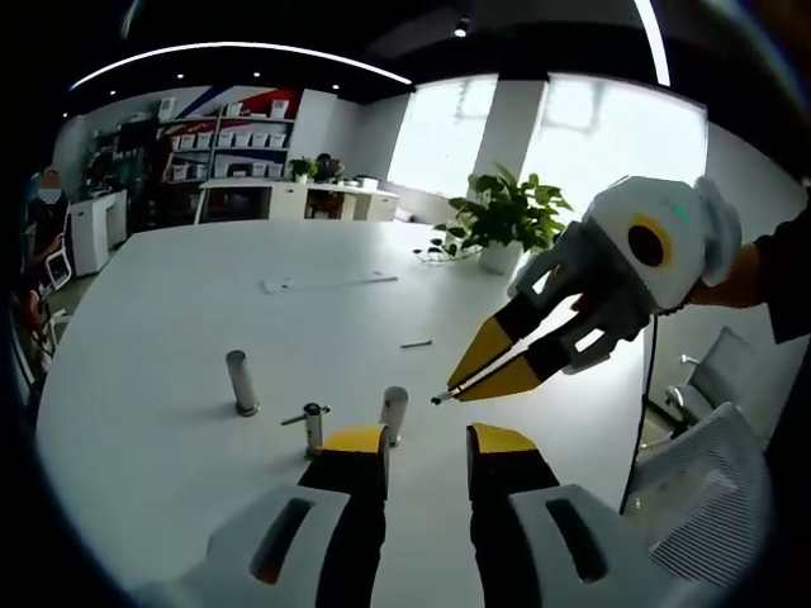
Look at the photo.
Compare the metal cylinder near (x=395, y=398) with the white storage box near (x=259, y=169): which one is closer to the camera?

the metal cylinder

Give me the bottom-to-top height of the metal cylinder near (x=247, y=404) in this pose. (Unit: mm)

approx. 64 millimetres

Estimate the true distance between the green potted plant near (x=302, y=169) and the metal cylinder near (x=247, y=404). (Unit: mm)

approx. 3277 millimetres

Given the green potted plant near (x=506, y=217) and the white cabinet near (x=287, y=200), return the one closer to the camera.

the green potted plant

